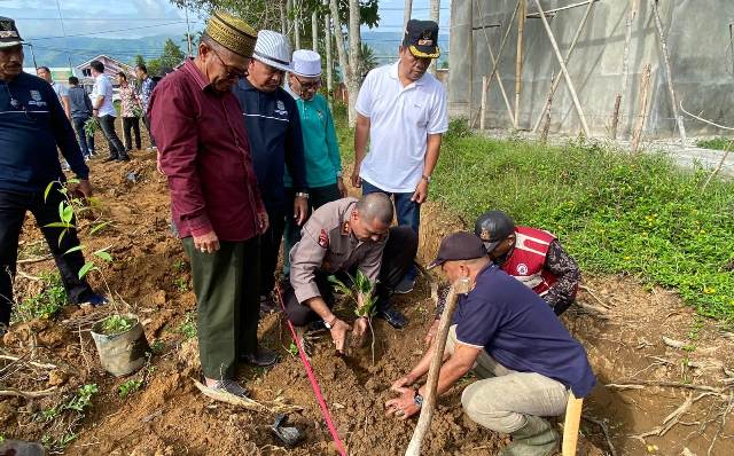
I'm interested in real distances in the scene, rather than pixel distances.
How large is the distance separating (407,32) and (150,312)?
2892 millimetres

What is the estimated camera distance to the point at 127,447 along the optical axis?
230 centimetres

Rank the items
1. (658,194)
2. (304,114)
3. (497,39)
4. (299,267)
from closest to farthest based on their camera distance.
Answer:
1. (299,267)
2. (304,114)
3. (658,194)
4. (497,39)

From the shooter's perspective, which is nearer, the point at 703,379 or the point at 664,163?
the point at 703,379

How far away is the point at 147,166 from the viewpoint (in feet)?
28.7

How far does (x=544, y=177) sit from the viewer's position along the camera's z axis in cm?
554

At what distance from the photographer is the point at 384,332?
355 cm

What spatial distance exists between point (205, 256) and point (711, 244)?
4109 mm

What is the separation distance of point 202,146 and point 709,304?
373 centimetres

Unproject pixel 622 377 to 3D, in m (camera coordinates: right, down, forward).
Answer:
(1.82, 1.07, 3.28)

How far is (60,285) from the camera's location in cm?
377

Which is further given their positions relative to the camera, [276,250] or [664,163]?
[664,163]

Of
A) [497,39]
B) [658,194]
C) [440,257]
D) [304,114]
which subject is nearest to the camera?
[440,257]

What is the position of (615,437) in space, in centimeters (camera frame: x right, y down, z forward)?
(159, 134, 294)

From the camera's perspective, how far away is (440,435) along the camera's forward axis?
254 cm

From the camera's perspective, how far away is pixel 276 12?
17828 mm

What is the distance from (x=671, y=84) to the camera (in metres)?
7.36

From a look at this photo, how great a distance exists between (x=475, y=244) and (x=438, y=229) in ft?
9.51

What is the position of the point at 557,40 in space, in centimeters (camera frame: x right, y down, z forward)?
(420, -412, 1011)

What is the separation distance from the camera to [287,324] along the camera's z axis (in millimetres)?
3402

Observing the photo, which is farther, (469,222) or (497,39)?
(497,39)

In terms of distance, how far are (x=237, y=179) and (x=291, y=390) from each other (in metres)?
1.32

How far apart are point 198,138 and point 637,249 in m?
3.79
